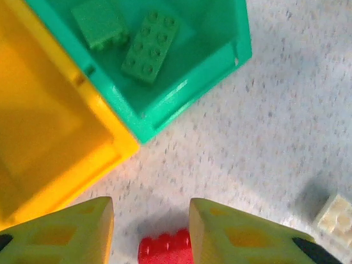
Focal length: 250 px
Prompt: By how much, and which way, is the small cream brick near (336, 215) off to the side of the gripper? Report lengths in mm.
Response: right by 152 mm

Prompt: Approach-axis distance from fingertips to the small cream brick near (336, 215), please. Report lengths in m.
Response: 0.079 m

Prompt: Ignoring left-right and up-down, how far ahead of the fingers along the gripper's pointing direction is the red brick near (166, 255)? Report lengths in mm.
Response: 55 mm

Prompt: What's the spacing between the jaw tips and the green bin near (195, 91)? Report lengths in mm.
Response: 128 mm

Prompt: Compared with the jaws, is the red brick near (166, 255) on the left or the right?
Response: right

